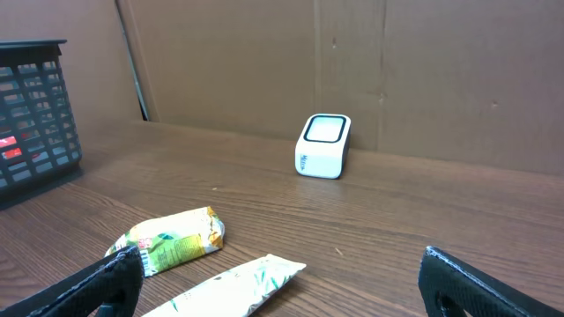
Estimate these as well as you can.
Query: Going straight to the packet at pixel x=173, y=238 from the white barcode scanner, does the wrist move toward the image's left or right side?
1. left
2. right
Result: 1
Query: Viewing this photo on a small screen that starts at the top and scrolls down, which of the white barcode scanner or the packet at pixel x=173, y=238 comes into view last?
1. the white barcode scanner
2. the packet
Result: 2
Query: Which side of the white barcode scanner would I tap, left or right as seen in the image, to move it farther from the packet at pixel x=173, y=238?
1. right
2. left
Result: 2
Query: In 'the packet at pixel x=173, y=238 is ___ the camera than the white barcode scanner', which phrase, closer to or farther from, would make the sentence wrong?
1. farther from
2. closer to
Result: 1
